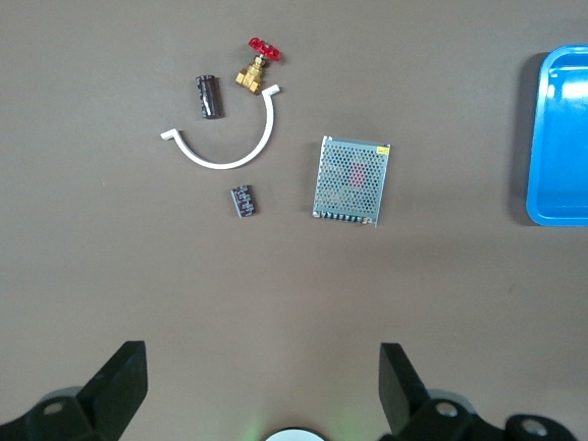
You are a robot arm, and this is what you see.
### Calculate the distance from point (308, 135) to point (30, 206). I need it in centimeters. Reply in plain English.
Point (308, 135) and point (30, 206) sit about 49 centimeters from each other.

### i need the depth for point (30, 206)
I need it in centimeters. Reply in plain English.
The estimated depth of point (30, 206) from the camera is 66 centimeters.

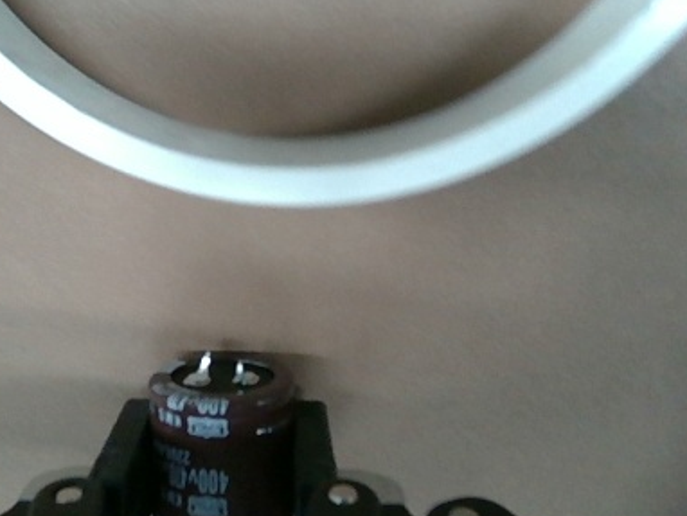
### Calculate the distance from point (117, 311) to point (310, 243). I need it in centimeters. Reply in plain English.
Point (117, 311) and point (310, 243) sit about 5 centimeters from each other.

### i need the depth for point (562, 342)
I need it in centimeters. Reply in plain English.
The estimated depth of point (562, 342) from the camera is 16 centimeters.

